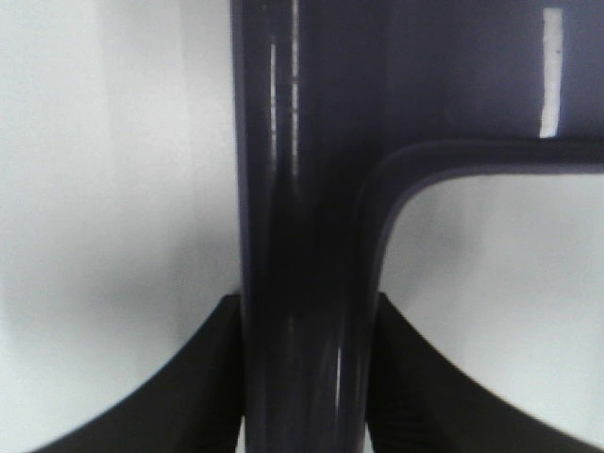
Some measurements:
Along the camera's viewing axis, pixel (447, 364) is 8 centimeters out.
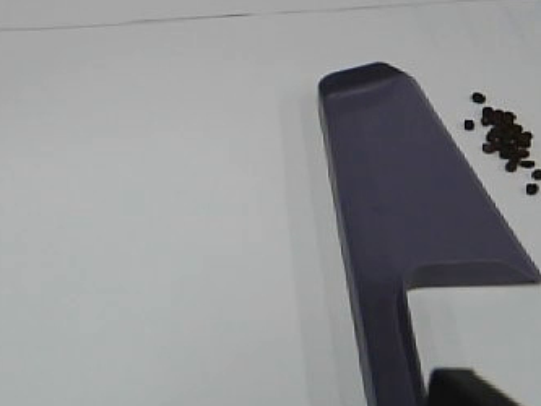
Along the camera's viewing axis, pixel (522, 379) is 45 centimeters out.
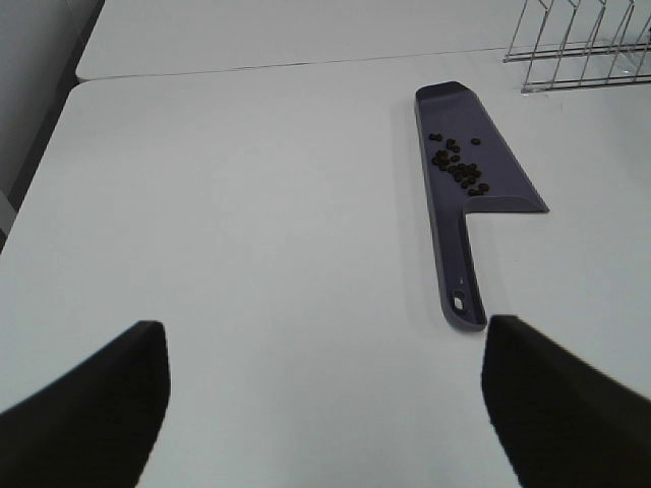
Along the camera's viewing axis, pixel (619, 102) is 61 centimeters out.
